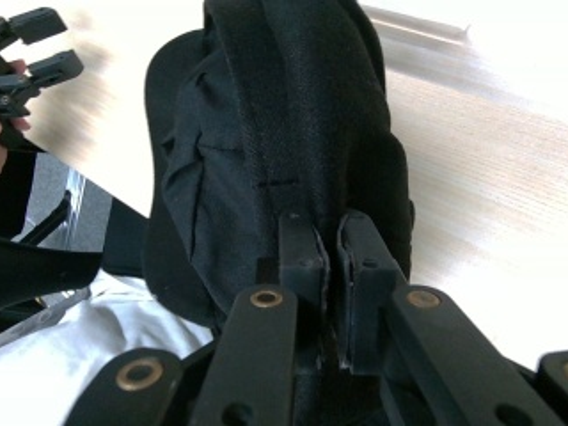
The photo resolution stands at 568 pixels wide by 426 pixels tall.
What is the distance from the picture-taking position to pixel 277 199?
0.12 metres

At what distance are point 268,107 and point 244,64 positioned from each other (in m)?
0.01

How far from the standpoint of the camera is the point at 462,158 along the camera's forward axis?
0.23 meters

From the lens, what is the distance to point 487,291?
0.24 metres

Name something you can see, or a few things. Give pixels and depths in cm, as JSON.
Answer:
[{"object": "cloth", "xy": [302, 134], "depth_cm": 11.0}]

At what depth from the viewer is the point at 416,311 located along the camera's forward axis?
0.07 m

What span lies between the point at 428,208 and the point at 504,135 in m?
0.06

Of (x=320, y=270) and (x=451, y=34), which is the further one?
(x=451, y=34)

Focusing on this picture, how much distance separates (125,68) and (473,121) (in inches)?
12.51

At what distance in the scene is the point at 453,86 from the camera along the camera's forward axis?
0.23m

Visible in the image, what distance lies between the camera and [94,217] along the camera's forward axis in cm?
134.0

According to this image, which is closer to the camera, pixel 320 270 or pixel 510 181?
pixel 320 270

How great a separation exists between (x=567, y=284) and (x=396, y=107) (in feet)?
0.47

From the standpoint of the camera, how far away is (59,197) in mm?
1393

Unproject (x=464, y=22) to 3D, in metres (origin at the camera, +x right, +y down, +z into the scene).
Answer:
(0.106, -0.112, 0.225)

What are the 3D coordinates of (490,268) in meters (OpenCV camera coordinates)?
(0.127, 0.034, 0.234)

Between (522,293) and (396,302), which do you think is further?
(522,293)

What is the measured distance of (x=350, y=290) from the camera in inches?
3.12
